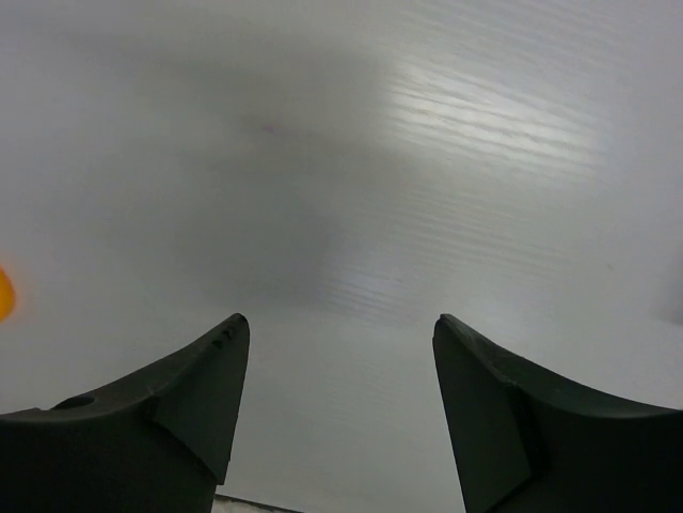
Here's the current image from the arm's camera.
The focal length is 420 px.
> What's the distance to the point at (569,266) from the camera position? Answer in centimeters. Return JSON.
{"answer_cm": 23.4}
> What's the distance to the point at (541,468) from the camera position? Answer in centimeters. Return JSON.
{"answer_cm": 6.9}
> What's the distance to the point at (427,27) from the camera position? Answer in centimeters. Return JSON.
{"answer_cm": 19.5}
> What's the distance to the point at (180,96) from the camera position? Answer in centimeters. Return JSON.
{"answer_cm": 20.8}
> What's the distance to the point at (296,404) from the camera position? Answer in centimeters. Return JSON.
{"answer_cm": 27.1}
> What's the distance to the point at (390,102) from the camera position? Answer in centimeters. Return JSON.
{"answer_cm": 20.7}
